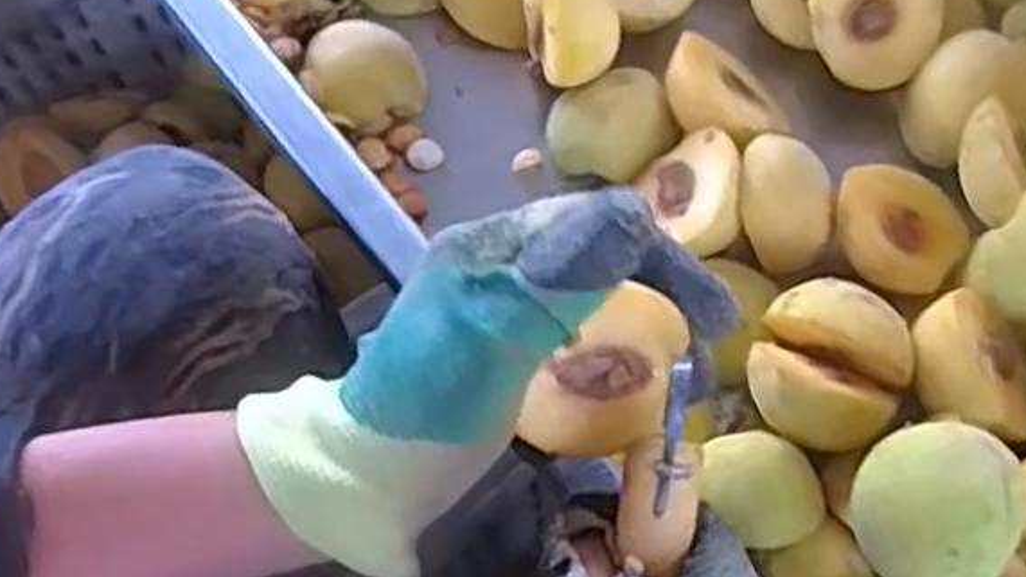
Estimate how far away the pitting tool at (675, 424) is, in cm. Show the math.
Edges: (685, 356), (662, 515)
Physical size parallel to the image plane ≈ 4.8 cm
Apparent size = √((685 - 662)² + (515 - 356)²) = 161 px
Focal length ≈ 1130 px
Distance = focal length · physical size / apparent size = 1130 · 4.8 / 161 = 33.7 cm
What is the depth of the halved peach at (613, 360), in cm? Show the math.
Edges: (634, 283), (576, 458)
Physical size parallel to the image plane ≈ 5.9 cm
Apparent size = √((634 - 576)² + (458 - 283)²) = 184 px
Distance = focal length · physical size / apparent size = 1130 · 5.9 / 184 = 36.2 cm
